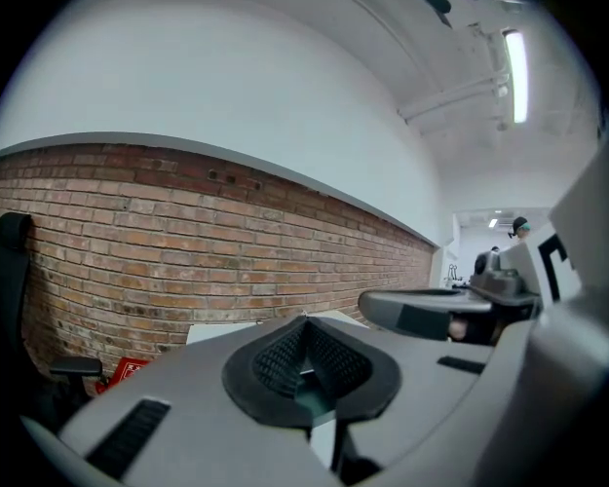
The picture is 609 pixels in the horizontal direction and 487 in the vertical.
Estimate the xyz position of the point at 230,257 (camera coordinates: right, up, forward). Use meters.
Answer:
(-0.308, -0.059, 0.572)

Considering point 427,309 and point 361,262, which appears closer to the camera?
point 427,309

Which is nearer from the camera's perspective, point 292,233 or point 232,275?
point 232,275

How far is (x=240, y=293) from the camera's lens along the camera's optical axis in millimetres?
593

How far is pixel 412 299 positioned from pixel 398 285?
5.383 feet

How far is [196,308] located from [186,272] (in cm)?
15.6

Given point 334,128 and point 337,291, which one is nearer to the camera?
point 334,128

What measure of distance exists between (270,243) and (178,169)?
50.4 centimetres

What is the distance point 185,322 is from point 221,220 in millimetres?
459

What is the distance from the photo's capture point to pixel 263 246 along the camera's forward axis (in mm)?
645

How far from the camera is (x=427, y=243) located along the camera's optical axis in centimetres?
186.9

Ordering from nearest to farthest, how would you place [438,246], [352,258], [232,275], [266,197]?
[232,275] → [266,197] → [352,258] → [438,246]

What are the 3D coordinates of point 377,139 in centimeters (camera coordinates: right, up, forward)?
(54.5, 77.9, 90.1)

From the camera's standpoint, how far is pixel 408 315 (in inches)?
3.07

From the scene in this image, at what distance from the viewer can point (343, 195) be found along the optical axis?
2.446 ft

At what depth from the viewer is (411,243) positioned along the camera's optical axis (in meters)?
1.52

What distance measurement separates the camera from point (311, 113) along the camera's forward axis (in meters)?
0.59

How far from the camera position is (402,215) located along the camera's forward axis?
109.6 centimetres

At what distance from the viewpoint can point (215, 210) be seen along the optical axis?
535mm

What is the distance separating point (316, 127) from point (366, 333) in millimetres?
823

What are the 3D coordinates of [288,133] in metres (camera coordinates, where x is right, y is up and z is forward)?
(-0.066, 0.467, 0.539)

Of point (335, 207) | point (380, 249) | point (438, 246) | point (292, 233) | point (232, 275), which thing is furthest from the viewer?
point (438, 246)
